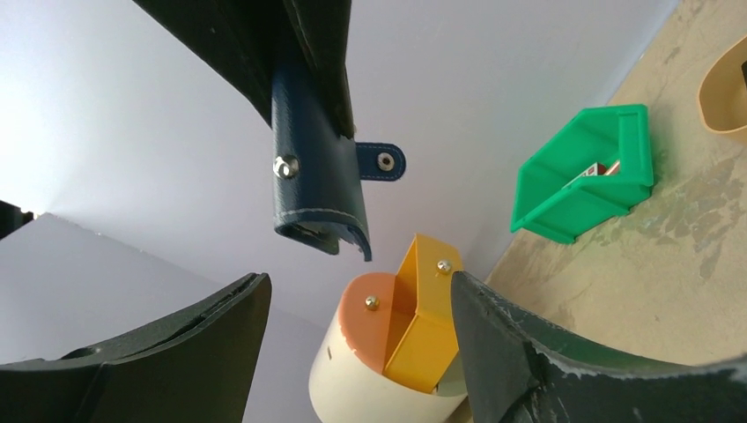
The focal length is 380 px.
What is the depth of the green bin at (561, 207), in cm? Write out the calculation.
Actual span ≈ 14.6 cm
Edge pixels: (574, 117), (584, 230)
Span in the image = √((584 − 574)² + (230 − 117)²) = 113 px
Depth = focal length × actual span ÷ span in the image = 380 × 14.6 ÷ 113 = 49.1 cm
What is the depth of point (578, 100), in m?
0.61
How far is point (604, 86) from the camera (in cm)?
59.7
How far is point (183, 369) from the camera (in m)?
0.08
